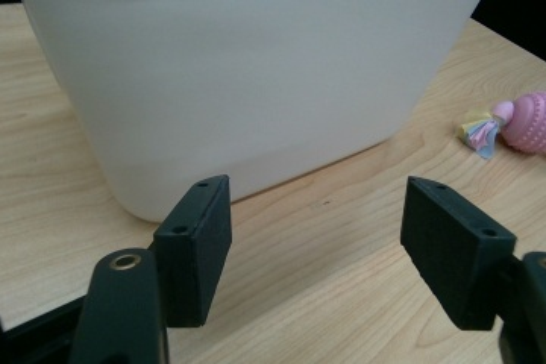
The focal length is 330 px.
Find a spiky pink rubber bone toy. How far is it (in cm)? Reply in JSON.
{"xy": [539, 123], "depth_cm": 29.1}
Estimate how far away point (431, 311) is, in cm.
20.8
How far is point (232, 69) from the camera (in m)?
0.137
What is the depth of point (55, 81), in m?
0.276
